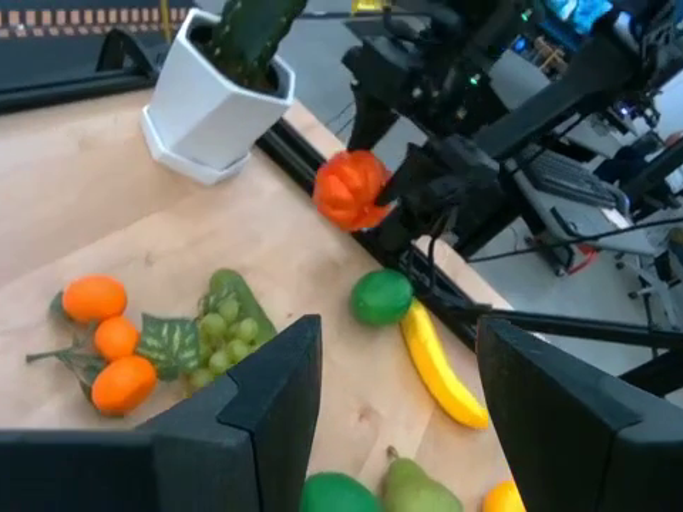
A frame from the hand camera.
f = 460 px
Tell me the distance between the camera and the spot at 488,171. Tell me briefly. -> 36.3 centimetres from the camera.
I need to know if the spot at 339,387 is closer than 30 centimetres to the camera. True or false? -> False
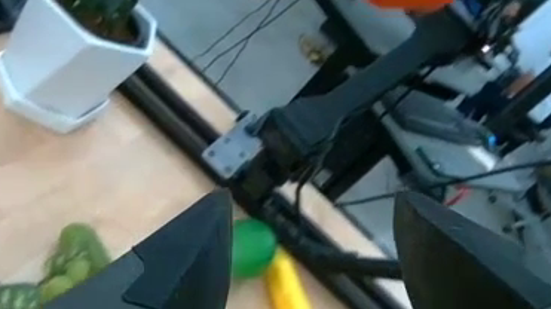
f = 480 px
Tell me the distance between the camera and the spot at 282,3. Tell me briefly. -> 415.7 centimetres from the camera.
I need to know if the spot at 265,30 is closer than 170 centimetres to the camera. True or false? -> False
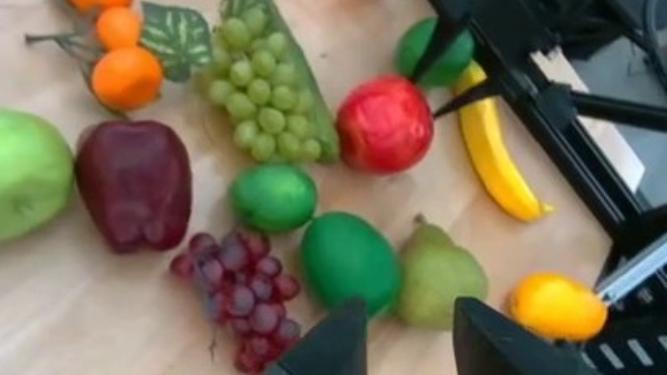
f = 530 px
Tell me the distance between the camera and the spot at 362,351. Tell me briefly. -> 8.5 centimetres from the camera.
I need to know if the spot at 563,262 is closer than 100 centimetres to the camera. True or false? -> True
